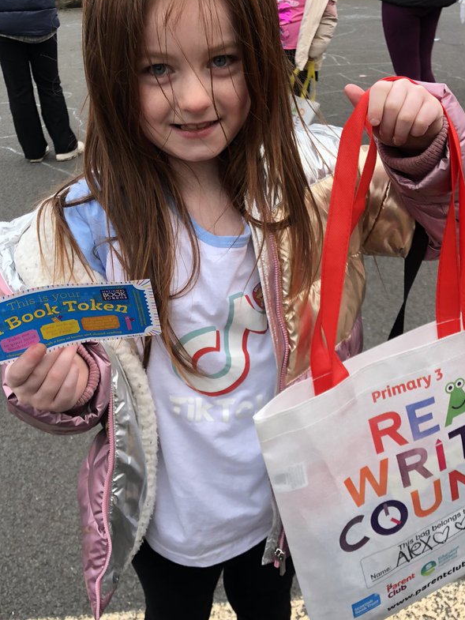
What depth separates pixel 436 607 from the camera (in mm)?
2079

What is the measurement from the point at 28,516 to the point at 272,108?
5.70 feet

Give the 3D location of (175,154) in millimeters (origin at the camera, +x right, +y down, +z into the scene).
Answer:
(-88, -241, 1112)

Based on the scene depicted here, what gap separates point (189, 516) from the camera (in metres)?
1.27

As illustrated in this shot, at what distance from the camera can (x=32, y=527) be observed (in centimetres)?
234

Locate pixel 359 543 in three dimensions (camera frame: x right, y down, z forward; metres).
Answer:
(0.19, 0.35, 1.12)

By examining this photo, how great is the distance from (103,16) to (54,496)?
1821mm

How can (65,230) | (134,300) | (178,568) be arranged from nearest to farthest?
1. (134,300)
2. (65,230)
3. (178,568)

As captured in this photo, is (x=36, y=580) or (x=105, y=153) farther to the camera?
(x=36, y=580)

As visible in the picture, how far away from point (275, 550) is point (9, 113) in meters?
6.53

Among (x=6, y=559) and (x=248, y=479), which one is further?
(x=6, y=559)

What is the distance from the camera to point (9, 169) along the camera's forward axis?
5.48 m

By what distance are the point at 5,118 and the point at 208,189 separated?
245 inches

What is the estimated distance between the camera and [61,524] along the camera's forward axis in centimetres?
235

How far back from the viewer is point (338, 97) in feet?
22.3

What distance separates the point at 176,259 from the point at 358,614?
24.8 inches

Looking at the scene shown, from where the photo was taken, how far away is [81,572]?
218 centimetres

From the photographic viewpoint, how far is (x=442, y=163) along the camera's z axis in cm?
109

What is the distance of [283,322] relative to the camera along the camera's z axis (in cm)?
119

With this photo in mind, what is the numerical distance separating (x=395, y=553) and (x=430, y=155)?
2.00 feet

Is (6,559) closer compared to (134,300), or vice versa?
(134,300)

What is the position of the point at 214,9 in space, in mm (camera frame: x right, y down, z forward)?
(-26, -432, 1019)

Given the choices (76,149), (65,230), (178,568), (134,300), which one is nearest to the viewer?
(134,300)
